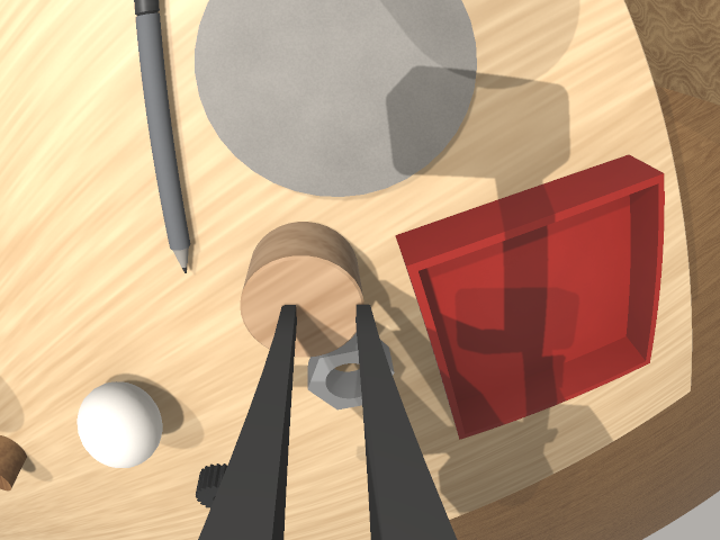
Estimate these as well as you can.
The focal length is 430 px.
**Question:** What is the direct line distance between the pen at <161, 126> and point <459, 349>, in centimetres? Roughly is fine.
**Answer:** 15 centimetres

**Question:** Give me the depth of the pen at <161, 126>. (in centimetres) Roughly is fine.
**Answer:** 13 centimetres

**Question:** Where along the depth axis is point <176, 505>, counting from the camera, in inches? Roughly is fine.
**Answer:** 10 inches

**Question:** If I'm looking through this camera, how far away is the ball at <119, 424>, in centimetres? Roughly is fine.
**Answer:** 16 centimetres

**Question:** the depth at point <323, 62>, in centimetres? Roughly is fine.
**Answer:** 13 centimetres

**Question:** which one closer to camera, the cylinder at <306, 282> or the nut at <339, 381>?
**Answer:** the cylinder

